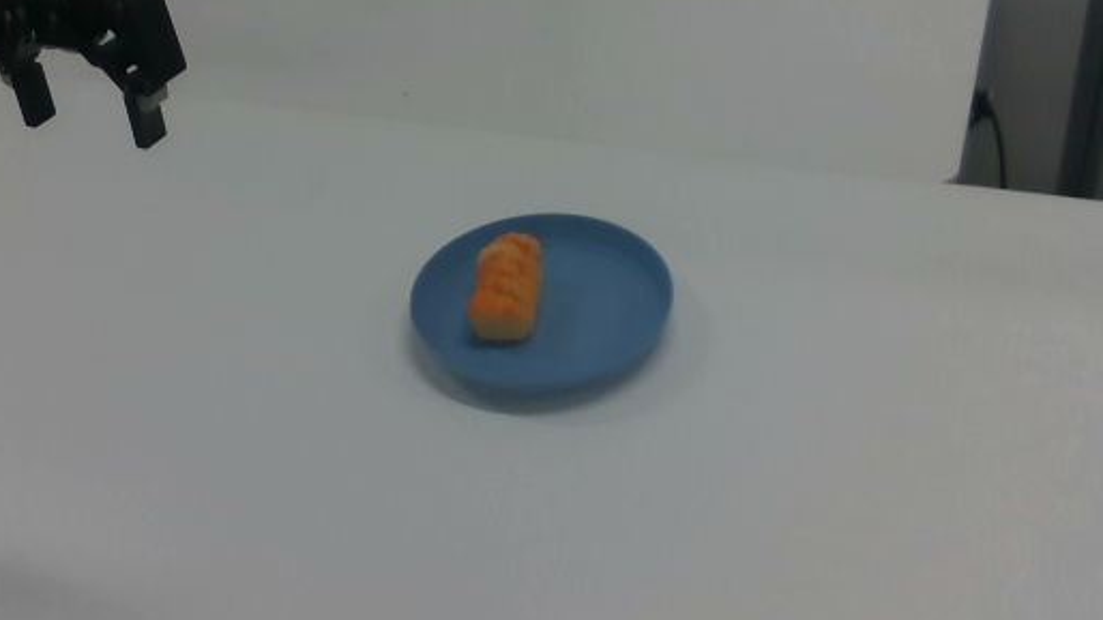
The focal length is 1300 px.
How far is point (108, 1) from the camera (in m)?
0.740
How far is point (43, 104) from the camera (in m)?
0.831
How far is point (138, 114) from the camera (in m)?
0.771
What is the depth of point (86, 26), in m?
0.751
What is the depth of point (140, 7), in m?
0.731
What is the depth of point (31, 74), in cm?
81.7
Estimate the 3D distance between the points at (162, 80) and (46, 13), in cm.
7.7
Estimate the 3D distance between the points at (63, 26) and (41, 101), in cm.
9.6
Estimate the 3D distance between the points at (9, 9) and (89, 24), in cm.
6.2
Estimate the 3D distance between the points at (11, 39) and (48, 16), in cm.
4.5
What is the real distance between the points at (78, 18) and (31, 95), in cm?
9.4
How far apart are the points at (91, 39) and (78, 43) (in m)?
0.008
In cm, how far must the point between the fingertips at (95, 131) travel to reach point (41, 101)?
4.5
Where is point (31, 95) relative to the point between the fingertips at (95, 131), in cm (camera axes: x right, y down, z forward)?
-4.2, -2.3, 0.7
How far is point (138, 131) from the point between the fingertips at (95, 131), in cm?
5.1
